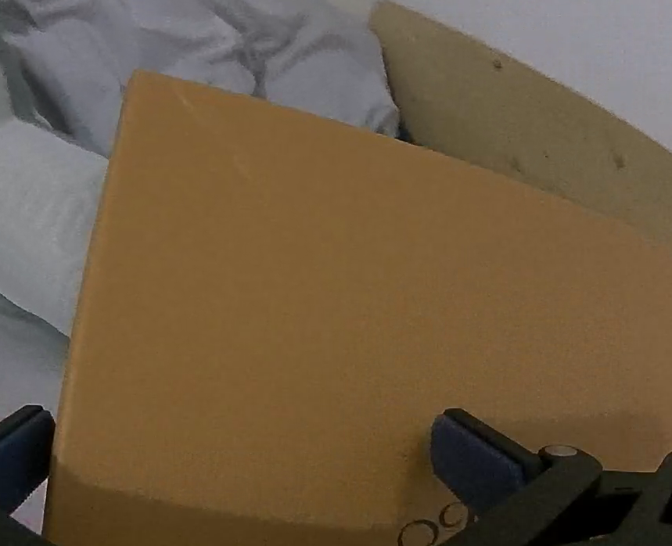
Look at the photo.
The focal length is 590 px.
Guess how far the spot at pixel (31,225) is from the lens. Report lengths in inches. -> 18.7
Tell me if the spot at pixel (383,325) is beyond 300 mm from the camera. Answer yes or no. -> no
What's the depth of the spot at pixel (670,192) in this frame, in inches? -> 31.0
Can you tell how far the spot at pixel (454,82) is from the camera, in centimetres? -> 115.5
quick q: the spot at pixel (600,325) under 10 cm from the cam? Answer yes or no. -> no
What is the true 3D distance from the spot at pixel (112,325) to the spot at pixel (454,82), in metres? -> 1.147
